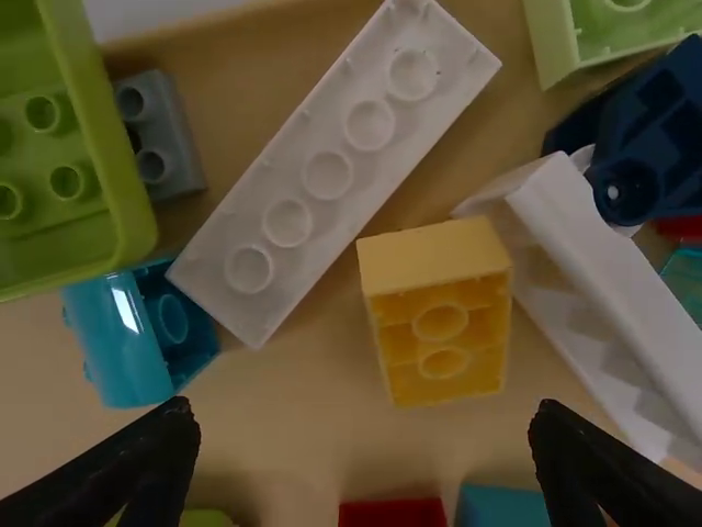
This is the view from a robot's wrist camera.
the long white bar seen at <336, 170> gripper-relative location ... left 0.7 centimetres, up 4.7 centimetres and forward 4.0 centimetres
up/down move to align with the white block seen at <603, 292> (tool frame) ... up 3.2 centimetres
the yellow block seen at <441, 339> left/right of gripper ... right
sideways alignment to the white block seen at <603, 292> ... right 4.7 centimetres
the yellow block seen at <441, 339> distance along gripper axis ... 1.5 centimetres
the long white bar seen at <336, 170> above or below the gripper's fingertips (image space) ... above
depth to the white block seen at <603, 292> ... 8.3 centimetres
